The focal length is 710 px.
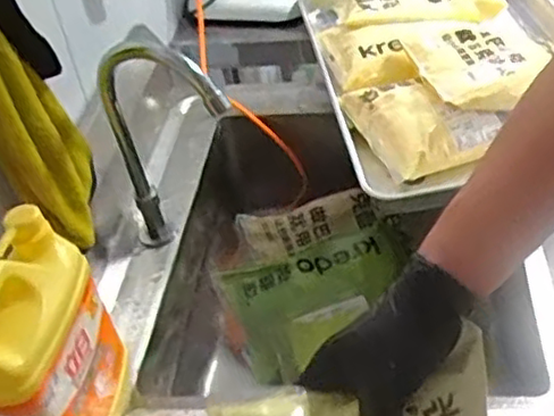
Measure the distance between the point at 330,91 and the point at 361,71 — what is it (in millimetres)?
60

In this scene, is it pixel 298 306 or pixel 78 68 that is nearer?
pixel 298 306

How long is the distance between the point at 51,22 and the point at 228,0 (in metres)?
0.387

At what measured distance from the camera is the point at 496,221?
46.0 centimetres

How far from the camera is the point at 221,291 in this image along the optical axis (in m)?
0.958

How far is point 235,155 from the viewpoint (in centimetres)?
105.8

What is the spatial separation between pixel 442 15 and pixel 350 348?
0.752 m

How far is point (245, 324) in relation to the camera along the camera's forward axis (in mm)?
945

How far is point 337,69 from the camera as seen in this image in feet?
3.463

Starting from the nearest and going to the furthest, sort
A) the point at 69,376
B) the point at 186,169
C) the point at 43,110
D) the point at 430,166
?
the point at 69,376 < the point at 43,110 < the point at 430,166 < the point at 186,169

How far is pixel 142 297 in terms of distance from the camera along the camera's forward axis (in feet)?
2.674

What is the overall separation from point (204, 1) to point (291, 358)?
2.255 feet

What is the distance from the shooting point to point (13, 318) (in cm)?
54.4

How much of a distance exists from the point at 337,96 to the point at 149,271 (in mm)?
366

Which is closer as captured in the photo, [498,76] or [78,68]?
[498,76]

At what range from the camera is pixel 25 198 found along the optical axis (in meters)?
0.688

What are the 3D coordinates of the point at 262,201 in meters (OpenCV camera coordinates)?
(-0.021, -0.010, 1.123)

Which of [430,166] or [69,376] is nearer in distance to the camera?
[69,376]

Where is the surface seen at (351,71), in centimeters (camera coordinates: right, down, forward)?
(10.8, -19.8, 102.4)

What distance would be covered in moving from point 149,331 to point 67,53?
0.450 meters

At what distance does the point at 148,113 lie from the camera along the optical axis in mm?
1082

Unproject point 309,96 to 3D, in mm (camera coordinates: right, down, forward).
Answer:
(49, -167, 1065)

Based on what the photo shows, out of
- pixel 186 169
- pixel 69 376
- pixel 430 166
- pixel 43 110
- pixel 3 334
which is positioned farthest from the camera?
pixel 186 169
